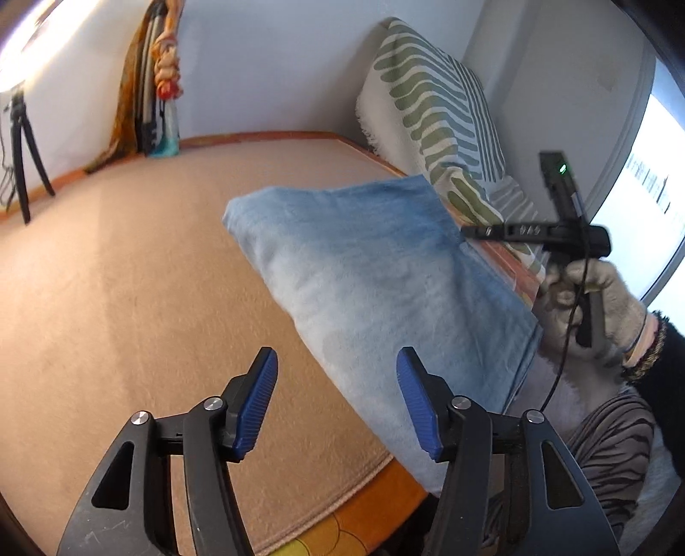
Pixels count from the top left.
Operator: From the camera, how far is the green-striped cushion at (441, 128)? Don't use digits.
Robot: Forty-nine centimetres
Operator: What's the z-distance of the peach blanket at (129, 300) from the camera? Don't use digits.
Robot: Seventeen centimetres
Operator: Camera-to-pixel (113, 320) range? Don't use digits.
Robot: Fifteen centimetres
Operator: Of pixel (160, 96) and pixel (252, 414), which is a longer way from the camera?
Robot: Pixel (160, 96)
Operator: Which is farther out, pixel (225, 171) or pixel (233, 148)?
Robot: Pixel (233, 148)
